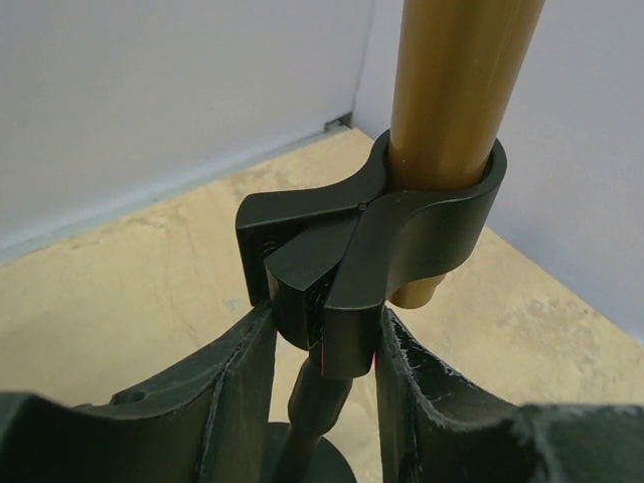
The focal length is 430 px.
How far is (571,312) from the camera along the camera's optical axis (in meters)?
0.49

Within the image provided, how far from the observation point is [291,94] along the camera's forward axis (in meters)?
0.62

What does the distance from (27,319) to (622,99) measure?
62.4cm

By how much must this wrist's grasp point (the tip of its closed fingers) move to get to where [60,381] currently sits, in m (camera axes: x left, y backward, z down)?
(0.228, -0.239, 0.097)

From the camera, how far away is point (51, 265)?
470 mm

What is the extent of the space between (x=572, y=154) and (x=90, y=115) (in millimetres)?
529

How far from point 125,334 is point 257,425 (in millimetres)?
356

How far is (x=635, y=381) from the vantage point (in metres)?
0.43

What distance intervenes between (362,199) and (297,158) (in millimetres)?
515

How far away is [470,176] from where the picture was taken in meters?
0.14

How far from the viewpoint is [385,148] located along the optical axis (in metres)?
0.15

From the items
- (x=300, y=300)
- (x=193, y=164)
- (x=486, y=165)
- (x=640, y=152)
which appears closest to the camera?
(x=300, y=300)

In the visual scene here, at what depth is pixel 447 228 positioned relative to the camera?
0.14 m

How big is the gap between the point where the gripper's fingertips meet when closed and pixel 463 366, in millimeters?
333

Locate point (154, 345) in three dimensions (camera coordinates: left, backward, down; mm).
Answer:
(158, -418, 99)

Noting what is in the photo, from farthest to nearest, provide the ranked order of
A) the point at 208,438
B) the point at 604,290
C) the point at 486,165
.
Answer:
1. the point at 604,290
2. the point at 486,165
3. the point at 208,438

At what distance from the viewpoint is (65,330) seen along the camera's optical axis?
1.378ft

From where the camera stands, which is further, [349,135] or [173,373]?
[349,135]

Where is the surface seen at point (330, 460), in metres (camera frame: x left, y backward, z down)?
(-0.006, -0.300, 0.153)

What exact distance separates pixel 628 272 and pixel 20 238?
69.1cm

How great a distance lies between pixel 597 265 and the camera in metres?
0.50

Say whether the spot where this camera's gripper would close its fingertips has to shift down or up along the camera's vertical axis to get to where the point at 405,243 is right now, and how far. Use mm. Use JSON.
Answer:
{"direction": "up", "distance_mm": 25}

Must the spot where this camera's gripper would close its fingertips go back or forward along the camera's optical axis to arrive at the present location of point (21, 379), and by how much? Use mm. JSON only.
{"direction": "forward", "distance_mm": 237}

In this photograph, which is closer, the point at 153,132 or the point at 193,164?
the point at 153,132

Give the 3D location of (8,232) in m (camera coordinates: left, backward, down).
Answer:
(0.339, -0.487, -0.009)

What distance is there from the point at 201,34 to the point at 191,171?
0.579 ft

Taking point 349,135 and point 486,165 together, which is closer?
point 486,165
